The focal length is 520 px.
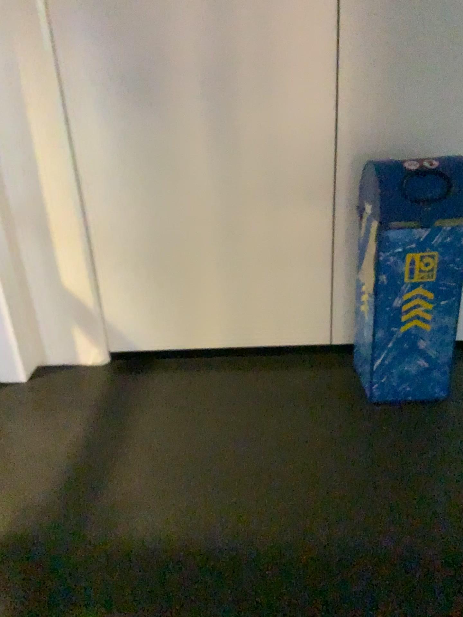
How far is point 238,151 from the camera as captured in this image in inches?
96.1

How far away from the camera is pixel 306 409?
246 centimetres

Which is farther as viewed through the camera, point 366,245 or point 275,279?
point 275,279

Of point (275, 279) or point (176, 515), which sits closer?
point (176, 515)

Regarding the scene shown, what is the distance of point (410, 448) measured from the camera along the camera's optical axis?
2.15 m

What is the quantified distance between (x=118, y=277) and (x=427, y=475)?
173 centimetres

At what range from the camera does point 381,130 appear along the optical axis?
93.4 inches

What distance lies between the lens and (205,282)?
8.93 ft

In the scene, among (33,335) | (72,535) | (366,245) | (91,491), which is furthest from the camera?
(33,335)

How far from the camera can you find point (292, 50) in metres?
2.26

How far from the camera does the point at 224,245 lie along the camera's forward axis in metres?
2.64

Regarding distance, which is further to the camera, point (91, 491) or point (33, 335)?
point (33, 335)

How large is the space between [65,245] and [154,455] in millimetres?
1166

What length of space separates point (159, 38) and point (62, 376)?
1.79 m

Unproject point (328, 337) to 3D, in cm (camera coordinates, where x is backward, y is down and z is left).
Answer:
(-284, 20, -53)

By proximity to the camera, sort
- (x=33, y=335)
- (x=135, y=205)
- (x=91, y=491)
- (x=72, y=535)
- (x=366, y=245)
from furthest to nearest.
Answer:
(x=33, y=335)
(x=135, y=205)
(x=366, y=245)
(x=91, y=491)
(x=72, y=535)

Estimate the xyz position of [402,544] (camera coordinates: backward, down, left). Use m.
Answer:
(-1.73, 0.81, -0.58)

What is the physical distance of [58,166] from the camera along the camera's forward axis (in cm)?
249

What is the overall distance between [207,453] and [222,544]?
482 millimetres

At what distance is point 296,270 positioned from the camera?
8.79 feet

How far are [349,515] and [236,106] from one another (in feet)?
5.84

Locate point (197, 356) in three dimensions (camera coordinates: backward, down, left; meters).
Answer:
(-2.92, 0.31, 0.18)

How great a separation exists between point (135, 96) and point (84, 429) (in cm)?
155
